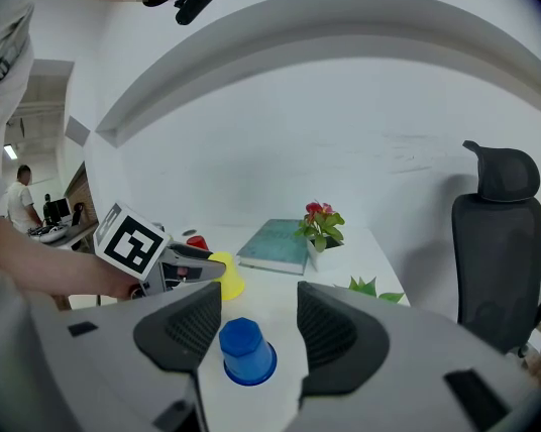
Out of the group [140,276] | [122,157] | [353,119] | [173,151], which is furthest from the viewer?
[122,157]

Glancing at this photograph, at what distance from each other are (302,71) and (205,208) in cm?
66.4

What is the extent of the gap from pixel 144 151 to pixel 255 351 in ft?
3.36

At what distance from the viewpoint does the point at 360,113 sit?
37.8 centimetres

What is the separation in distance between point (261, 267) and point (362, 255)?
0.850ft

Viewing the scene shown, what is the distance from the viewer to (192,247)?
27.5 cm

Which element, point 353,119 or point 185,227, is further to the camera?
point 185,227

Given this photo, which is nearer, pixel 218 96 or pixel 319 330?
pixel 319 330

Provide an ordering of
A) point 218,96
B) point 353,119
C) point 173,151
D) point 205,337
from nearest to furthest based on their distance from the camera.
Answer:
point 205,337, point 353,119, point 218,96, point 173,151

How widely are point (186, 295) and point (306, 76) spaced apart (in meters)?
0.60

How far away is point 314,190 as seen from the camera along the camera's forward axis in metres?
0.51

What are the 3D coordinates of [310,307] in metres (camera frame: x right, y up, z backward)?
(0.026, -0.059, -0.091)

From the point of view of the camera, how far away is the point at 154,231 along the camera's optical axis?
0.491ft

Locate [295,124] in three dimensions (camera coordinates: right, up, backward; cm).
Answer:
(8.4, 29.4, -44.7)

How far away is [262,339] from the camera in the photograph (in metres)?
0.14

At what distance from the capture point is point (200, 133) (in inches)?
21.46

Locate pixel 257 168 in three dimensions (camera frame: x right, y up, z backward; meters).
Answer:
(-0.044, 0.173, -0.533)

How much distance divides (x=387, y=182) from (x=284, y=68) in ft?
1.65

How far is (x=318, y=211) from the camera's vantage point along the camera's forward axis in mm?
320

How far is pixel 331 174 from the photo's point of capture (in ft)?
1.55

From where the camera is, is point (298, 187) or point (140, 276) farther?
point (298, 187)

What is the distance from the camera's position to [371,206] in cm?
46.7

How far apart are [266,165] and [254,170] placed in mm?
50
